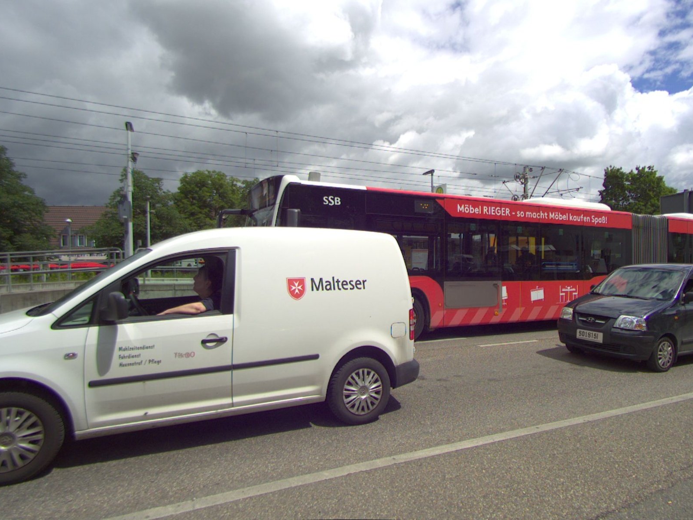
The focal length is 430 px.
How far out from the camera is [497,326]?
391 inches

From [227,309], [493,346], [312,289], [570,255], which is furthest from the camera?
[570,255]

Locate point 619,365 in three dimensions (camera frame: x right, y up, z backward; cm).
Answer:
(416, -154, -642)

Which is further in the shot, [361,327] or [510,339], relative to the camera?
[510,339]

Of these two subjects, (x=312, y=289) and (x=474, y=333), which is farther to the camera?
(x=474, y=333)

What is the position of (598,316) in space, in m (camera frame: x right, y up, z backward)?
(3.86, -0.84, -6.45)

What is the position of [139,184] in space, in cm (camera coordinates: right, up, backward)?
(-1400, 492, -2915)

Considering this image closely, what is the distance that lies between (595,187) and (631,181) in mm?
5661

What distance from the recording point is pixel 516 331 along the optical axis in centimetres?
929

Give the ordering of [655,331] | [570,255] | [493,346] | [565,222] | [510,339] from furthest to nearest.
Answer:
[570,255] > [565,222] > [510,339] > [493,346] > [655,331]

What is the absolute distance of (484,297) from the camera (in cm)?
888

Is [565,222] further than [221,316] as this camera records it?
Yes

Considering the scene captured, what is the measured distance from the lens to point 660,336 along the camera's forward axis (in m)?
6.14

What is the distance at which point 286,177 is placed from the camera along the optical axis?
7.12 meters

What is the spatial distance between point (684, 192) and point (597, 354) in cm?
1801

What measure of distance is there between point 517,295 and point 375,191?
405 centimetres

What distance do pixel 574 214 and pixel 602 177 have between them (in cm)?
5224

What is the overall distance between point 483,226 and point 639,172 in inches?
2027

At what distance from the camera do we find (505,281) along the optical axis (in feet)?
30.0

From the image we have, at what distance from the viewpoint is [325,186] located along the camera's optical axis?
24.2 feet

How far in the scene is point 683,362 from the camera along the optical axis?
654 cm

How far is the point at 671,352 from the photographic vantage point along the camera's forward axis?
628 cm

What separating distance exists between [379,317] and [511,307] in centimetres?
607
